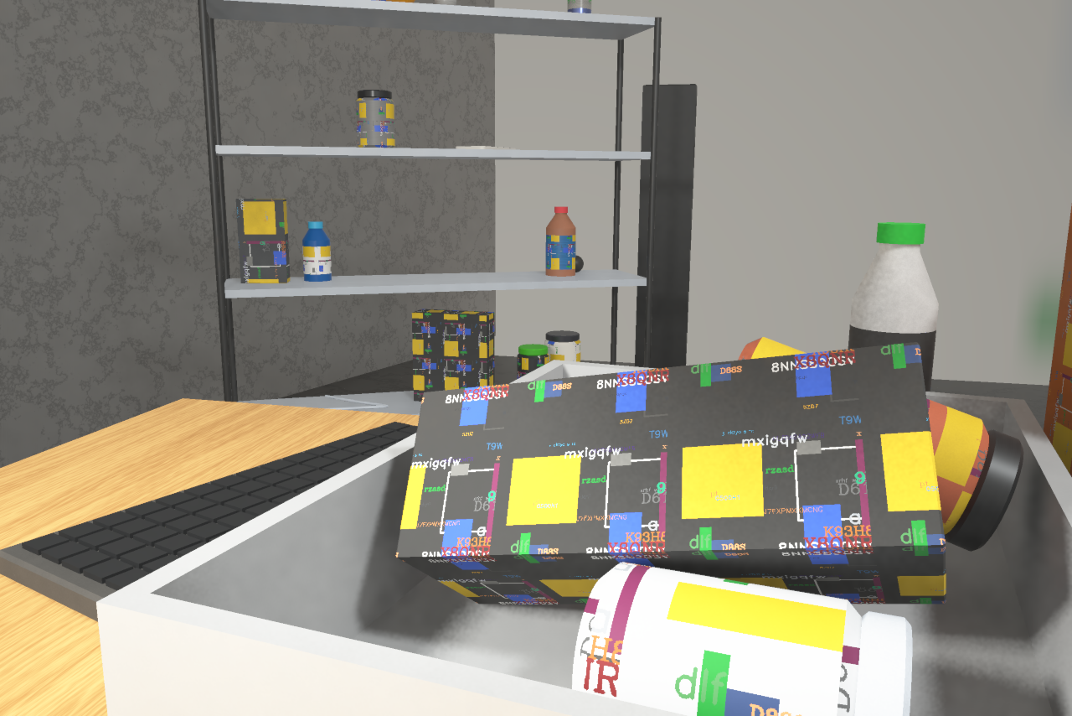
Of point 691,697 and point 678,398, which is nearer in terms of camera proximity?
point 691,697

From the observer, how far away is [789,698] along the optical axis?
0.266 metres

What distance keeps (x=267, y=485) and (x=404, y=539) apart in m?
0.212

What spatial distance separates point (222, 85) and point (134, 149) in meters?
0.532

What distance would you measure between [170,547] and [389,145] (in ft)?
4.586

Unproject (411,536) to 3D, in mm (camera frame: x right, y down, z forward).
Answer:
(-51, 73, 360)

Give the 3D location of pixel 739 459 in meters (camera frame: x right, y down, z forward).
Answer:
(0.075, 0.037, 0.322)

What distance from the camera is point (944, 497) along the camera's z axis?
393 millimetres

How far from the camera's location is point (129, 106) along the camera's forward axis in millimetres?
3347

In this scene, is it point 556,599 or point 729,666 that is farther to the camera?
point 556,599

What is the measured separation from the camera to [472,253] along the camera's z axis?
5.543 metres

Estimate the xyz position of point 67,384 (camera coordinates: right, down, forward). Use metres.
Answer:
(-1.729, 0.097, 3.240)

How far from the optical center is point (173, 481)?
59.6 cm

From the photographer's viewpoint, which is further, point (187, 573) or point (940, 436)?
point (940, 436)

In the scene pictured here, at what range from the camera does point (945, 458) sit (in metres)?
0.393

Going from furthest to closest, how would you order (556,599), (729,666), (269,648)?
(556,599) → (729,666) → (269,648)

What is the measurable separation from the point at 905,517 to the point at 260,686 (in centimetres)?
20.8

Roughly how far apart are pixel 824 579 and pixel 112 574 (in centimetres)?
32.3

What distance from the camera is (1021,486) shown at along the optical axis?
446 mm

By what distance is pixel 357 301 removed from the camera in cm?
461.8

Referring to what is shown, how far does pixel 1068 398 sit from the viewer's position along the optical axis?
1.658 feet

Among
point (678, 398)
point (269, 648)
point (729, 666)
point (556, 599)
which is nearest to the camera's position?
point (269, 648)

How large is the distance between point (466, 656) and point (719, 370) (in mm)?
162
